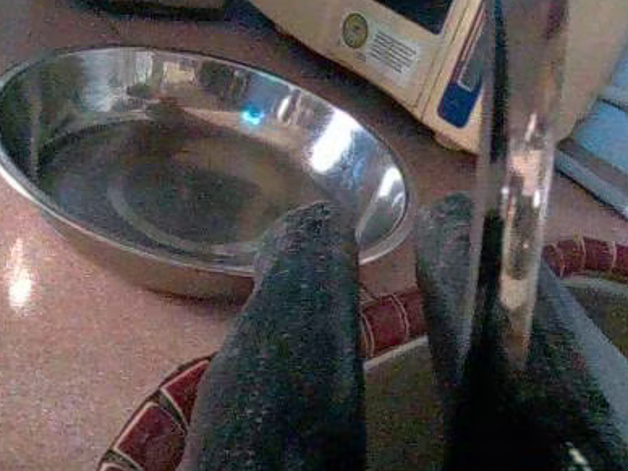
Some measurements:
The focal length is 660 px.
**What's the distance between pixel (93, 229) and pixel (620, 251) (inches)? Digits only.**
10.5

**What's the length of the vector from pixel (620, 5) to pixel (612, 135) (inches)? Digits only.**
4.7

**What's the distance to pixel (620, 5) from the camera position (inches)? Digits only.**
12.6

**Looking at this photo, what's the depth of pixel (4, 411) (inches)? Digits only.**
6.4

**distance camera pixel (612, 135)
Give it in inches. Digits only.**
16.5

